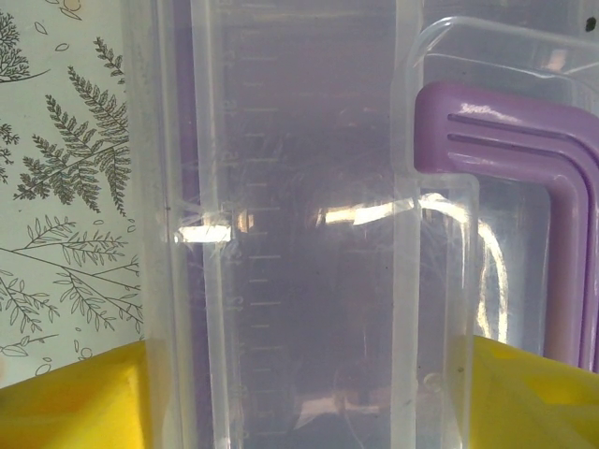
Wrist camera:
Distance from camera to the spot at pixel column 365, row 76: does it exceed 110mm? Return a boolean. True
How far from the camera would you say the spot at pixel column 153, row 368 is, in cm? 9cm
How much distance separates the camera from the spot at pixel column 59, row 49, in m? 0.18m
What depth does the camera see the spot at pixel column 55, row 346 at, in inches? 8in
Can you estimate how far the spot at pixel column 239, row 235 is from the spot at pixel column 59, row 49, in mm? 128mm
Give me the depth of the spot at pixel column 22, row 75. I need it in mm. 178mm
